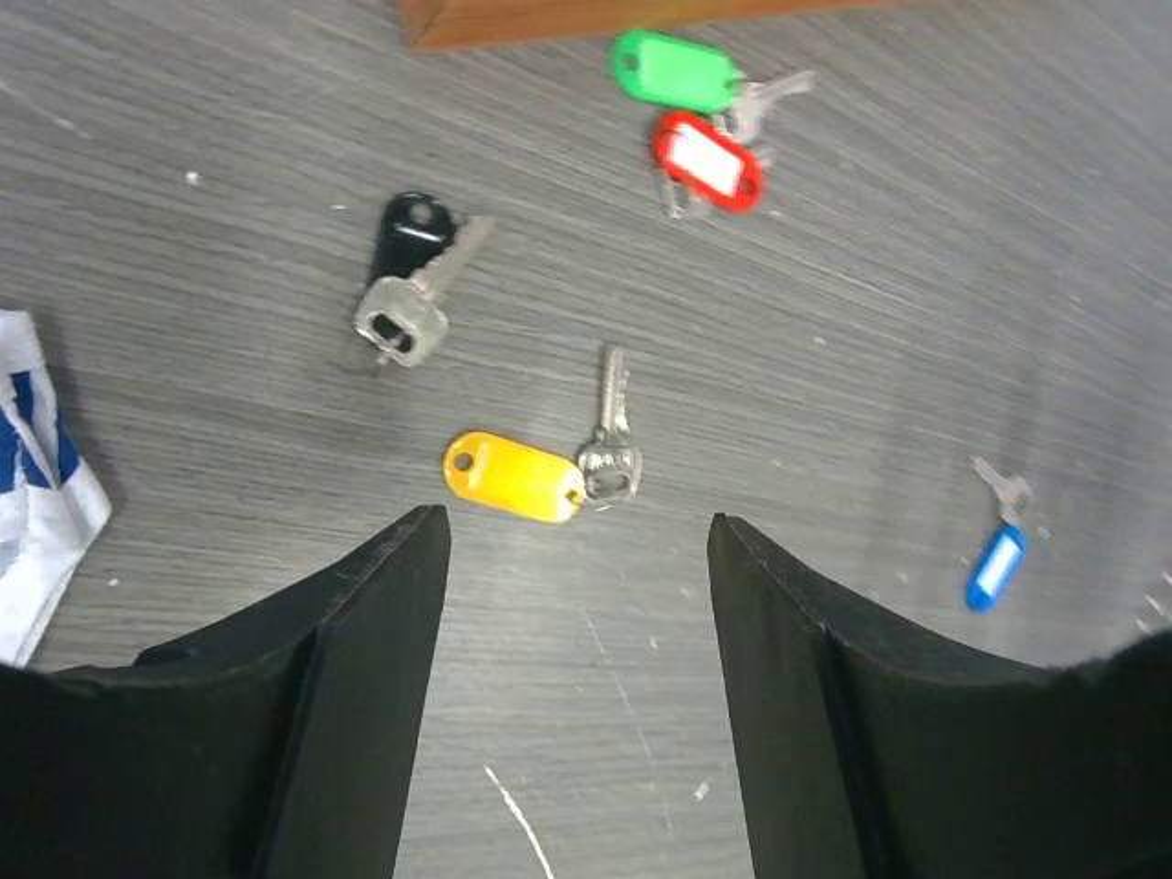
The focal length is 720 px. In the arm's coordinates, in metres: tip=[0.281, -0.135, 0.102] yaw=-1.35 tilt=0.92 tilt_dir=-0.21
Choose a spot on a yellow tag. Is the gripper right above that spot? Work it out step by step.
Yellow tag: pixel (495, 471)
Where the gripper would land: (446, 479)
Offset right in the picture ≈ 0.015 m
Offset up in the picture ≈ 0.003 m
Picture right, in the arm's axes = (cos(yaw), sin(yaw)) = (cos(-1.35), sin(-1.35)) = (0.219, -0.976)
Picture up, in the arm's axes = (-sin(yaw), cos(yaw)) = (0.976, 0.219)
Move = offset right * picture right + offset up * picture up = 0.015 * (0.219, -0.976) + 0.003 * (0.976, 0.219) = (0.006, -0.014) m
Goal = tip + move = (0.281, -0.135) + (0.006, -0.014) = (0.287, -0.149) m
Distance to move = sqrt(0.006^2 + (-0.014)^2) = 0.015 m
Lined up (within 0.02 m)? 0.015 < 0.02, so yes
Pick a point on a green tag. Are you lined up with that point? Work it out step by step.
Green tag: pixel (656, 68)
Where the gripper would land: (446, 479)
Offset right in the picture ≈ 0.069 m
Offset up in the picture ≈ 0.136 m
Picture right, in the arm's axes = (cos(yaw), sin(yaw)) = (cos(-1.35), sin(-1.35)) = (0.219, -0.976)
Picture up, in the arm's axes = (-sin(yaw), cos(yaw)) = (0.976, 0.219)
Move = offset right * picture right + offset up * picture up = 0.069 * (0.219, -0.976) + 0.136 * (0.976, 0.219) = (0.148, -0.038) m
Goal = tip + move = (0.281, -0.135) + (0.148, -0.038) = (0.429, -0.173) m
Distance to move = sqrt(0.148^2 + (-0.038)^2) = 0.153 m
Lined up (within 0.02 m)? 0.153 >= 0.02, so no
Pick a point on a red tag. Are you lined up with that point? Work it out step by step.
Red tag: pixel (698, 156)
Where the gripper would land: (446, 479)
Offset right in the picture ≈ 0.088 m
Offset up in the picture ≈ 0.110 m
Picture right, in the arm's axes = (cos(yaw), sin(yaw)) = (cos(-1.35), sin(-1.35)) = (0.219, -0.976)
Picture up, in the arm's axes = (-sin(yaw), cos(yaw)) = (0.976, 0.219)
Move = offset right * picture right + offset up * picture up = 0.088 * (0.219, -0.976) + 0.110 * (0.976, 0.219) = (0.127, -0.062) m
Goal = tip + move = (0.281, -0.135) + (0.127, -0.062) = (0.408, -0.197) m
Distance to move = sqrt(0.127^2 + (-0.062)^2) = 0.141 m
Lined up (within 0.02 m)? 0.141 >= 0.02, so no
